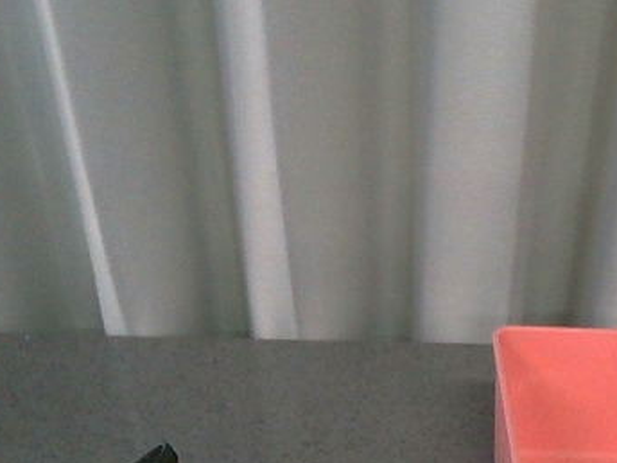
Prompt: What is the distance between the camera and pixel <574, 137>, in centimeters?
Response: 58.0 cm

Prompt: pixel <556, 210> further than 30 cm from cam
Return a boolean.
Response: true

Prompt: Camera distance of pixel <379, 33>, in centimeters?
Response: 57.1 cm

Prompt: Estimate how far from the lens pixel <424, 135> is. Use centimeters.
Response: 58.9 cm

